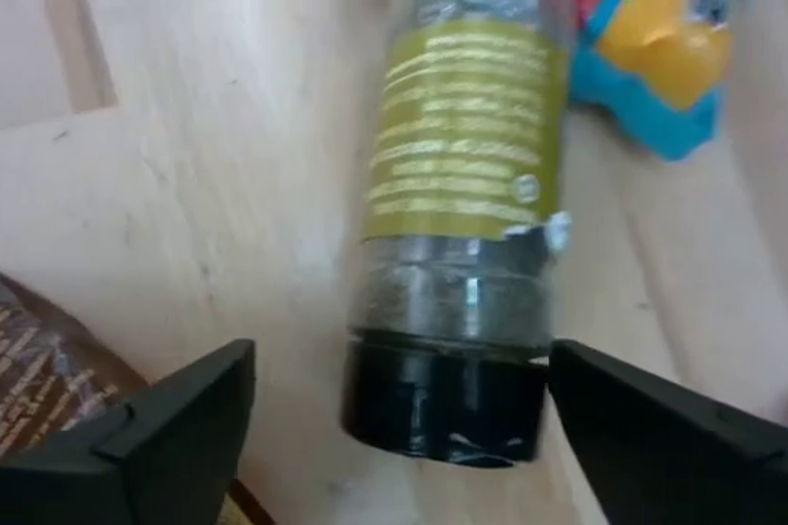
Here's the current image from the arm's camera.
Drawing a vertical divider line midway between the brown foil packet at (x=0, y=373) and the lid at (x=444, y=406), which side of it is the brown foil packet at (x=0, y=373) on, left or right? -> left
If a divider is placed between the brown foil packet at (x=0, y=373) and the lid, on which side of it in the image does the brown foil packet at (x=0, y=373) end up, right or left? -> left
